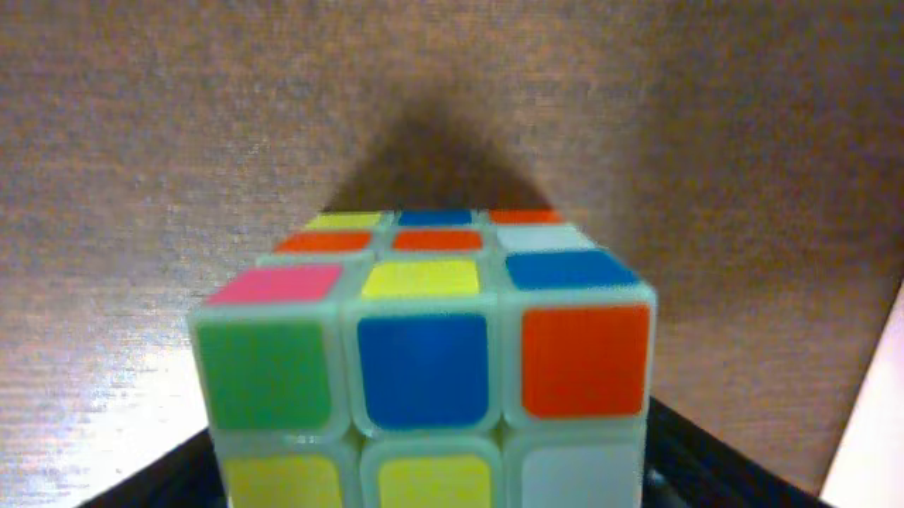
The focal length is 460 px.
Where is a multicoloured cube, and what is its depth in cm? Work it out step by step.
Pixel: (425, 345)
Opposite edges: (197, 359), (650, 359)
Apparent size = 650 - 197 = 453 px
Real size ≈ 5.4 cm
Depth = focal length * real size / apparent size = 460 * 5.4 / 453 = 5.5 cm
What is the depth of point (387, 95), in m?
0.10
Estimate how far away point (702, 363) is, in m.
0.12
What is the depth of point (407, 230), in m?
0.09
